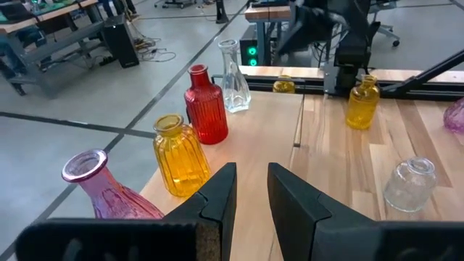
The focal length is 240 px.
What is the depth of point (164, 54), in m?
3.73
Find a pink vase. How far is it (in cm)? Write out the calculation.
Location: (453, 116)
Edge pixels: (453, 104), (453, 131)
Span in the image = 131 - 104 = 27 px
Actual span ≈ 6.5 cm
Depth = focal length · actual span / span in the image = 240 · 6.5 / 27 = 57.8 cm
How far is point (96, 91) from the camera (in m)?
2.99
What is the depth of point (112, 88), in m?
3.02
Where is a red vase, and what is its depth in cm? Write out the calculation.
Location: (204, 94)
Edge pixels: (197, 64), (213, 143)
Span in the image = √((213 - 197)² + (143 - 64)²) = 81 px
Actual span ≈ 12.9 cm
Depth = focal length · actual span / span in the image = 240 · 12.9 / 81 = 38.2 cm
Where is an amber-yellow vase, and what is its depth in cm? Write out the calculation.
Location: (184, 167)
Edge pixels: (158, 161), (201, 147)
Span in the image = √((201 - 158)² + (161 - 147)²) = 45 px
Actual span ≈ 5.6 cm
Depth = focal length · actual span / span in the image = 240 · 5.6 / 45 = 29.9 cm
